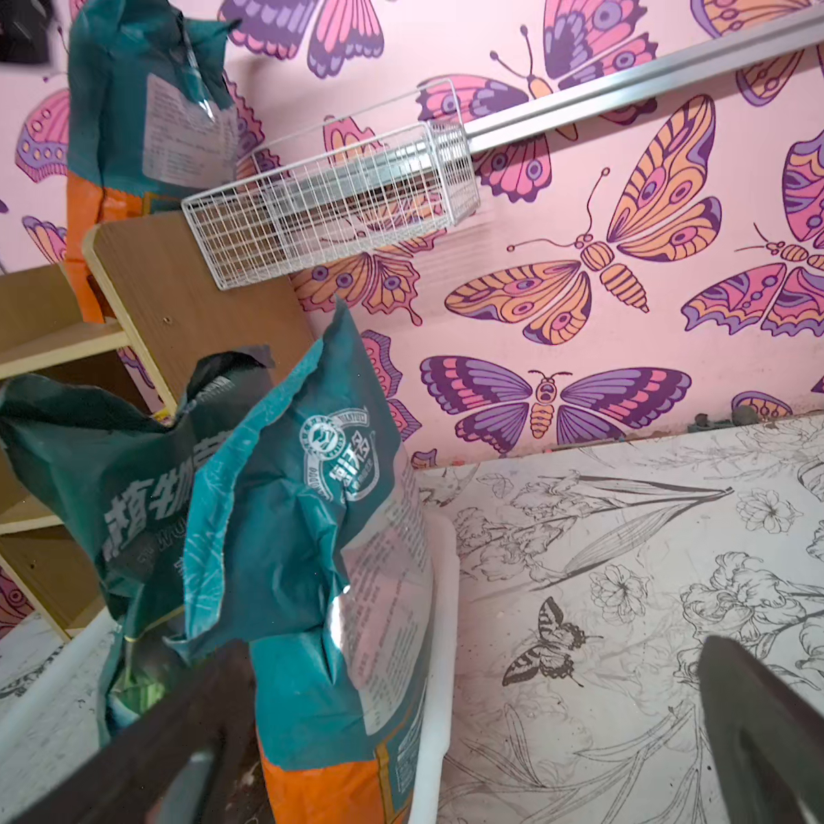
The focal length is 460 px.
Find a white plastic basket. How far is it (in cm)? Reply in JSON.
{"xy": [386, 190], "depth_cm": 58.4}
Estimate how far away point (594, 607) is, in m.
0.431
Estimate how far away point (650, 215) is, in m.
0.564
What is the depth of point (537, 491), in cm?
59.9
